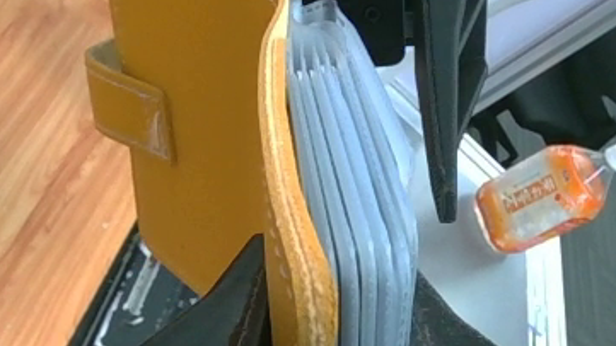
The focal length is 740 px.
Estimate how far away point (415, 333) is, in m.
0.096
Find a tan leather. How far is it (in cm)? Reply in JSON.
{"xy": [188, 74], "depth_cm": 16.4}
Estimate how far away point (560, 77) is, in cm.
265.9
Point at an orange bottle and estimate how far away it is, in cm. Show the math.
Pixel: (545, 196)
Opposite edges: (537, 154), (574, 227)
Size in pixels = √((574 - 537)² + (227 - 154)²) = 82 px
Real size ≈ 10.1 cm
Distance = focal length · real size / size in pixels = 740 · 10.1 / 82 = 91.1 cm
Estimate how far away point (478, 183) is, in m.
1.031
